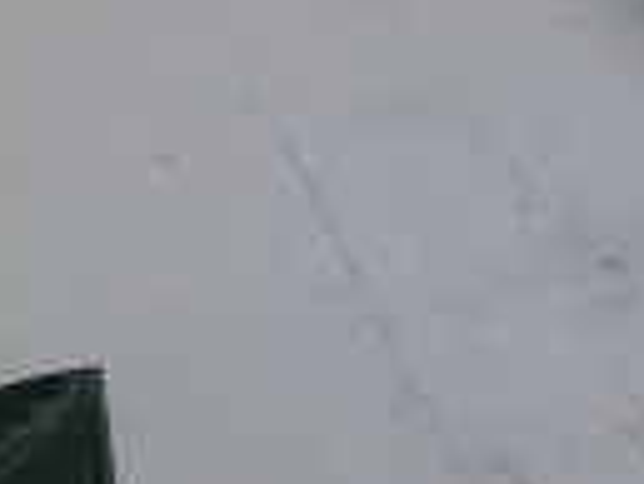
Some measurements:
Pick the farther one: the surface at x=521, y=107 or the surface at x=631, y=271.
Answer:
the surface at x=521, y=107
Depth check: is the surface at x=252, y=232 in front of the surface at x=17, y=117 from the camera's point of view? True or false?
Answer:
true
the camera and the surface at x=491, y=42 more than 20 centimeters apart? True or false?
Answer:
true
From this vantage point, how far off is the surface at x=67, y=227 in centimeters?
Answer:
roughly 27.9 centimeters
Range to the surface at x=606, y=242 in centimeters?
Answer:
roughly 26.6 centimeters
How much is the distance from the surface at x=606, y=242 to the surface at x=631, y=271 in centimeters?
Answer:
roughly 1.3 centimeters
how far between the surface at x=67, y=227 and the surface at x=521, y=107
Answer in centimeters.
Answer:
roughly 12.9 centimeters
